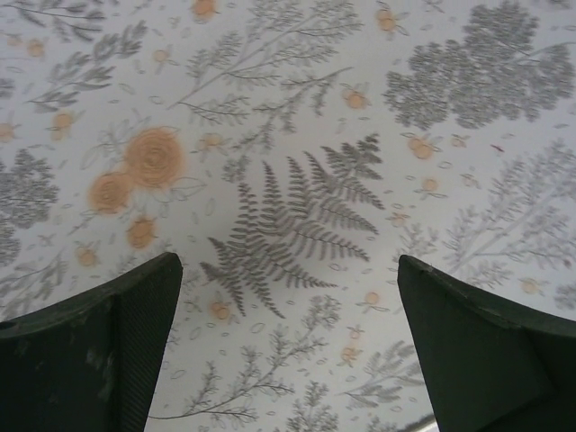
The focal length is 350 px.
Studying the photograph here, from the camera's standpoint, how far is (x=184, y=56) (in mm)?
263

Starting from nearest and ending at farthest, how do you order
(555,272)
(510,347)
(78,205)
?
(510,347)
(555,272)
(78,205)

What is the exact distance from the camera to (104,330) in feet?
0.276

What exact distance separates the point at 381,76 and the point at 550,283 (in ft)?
0.608

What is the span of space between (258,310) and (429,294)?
0.516ft

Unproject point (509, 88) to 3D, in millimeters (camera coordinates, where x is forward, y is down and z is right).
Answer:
(246, -90, 159)

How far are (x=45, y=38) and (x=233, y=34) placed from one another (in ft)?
0.485

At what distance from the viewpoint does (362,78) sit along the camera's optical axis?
0.253 meters

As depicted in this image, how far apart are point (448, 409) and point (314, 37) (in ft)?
0.803

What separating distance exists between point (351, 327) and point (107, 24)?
0.290m

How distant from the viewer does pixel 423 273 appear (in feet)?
0.391

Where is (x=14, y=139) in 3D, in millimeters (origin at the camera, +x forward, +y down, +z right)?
(269, -60, -208)

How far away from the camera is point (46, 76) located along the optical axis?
26.9 cm

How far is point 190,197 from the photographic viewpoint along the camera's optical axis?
10.14 inches

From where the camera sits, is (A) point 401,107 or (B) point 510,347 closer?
(B) point 510,347

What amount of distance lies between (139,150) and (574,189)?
0.311m

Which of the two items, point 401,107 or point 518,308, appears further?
point 401,107

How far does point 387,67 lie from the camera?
0.252 meters

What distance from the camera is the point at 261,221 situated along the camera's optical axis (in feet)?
0.831

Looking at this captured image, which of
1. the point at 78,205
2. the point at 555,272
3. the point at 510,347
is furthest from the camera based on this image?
the point at 78,205

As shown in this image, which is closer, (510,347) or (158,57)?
(510,347)

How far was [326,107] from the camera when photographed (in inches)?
10.00

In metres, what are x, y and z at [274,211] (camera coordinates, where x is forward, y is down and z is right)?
(0.253, -0.003, -0.007)
